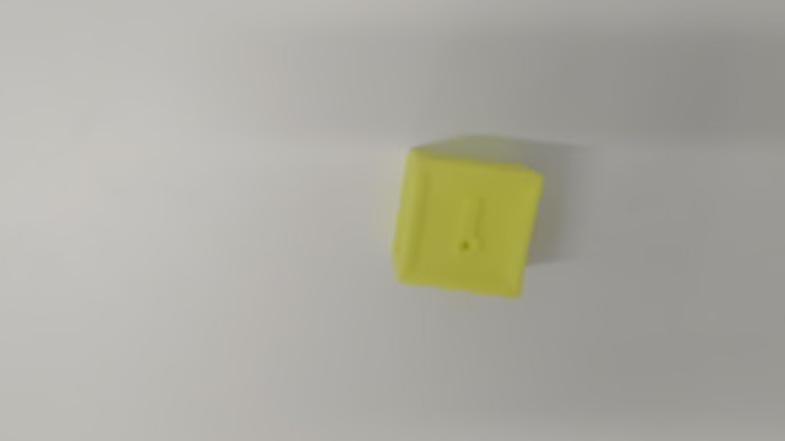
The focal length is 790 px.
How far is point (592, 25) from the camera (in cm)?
36.7
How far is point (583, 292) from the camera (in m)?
0.40
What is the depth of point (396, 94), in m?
0.37
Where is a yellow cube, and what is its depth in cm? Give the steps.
Location: (467, 211)
Edge pixels: (400, 215), (530, 233)
Apparent size = sqrt((530 - 400)^2 + (233 - 215)^2) = 131 px
True size ≈ 5.6 cm
Depth = focal length * true size / apparent size = 790 * 5.6 / 131 = 33.8 cm
